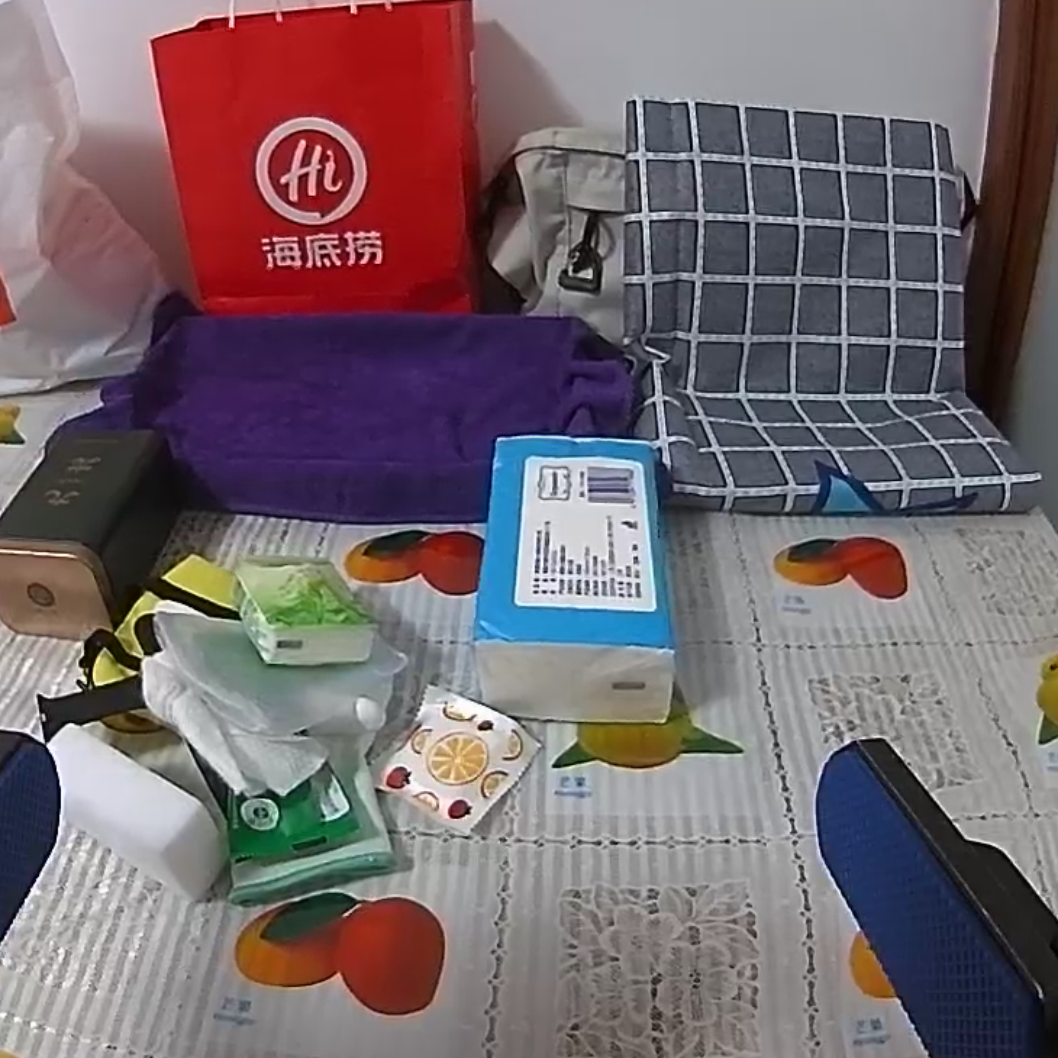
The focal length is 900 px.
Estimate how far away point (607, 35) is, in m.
0.68
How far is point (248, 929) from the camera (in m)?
0.33
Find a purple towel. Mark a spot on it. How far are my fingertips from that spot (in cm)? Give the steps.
Where the fingertips would meet: at (447, 731), depth ≈ 12.9 cm
Purple towel: at (296, 418), depth ≈ 64.3 cm
Forward = object depth − fingertip depth = 64.3 − 12.9 = 51.4 cm
Right of the fingertips ≈ -10.5 cm
Down from the fingertips ≈ -8.5 cm
Straight-line distance = √(forward² + right² + down²) = √(51.4² + (-10.5)² + (-8.5)²) = 53.1 cm
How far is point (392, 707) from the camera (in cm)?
42.8
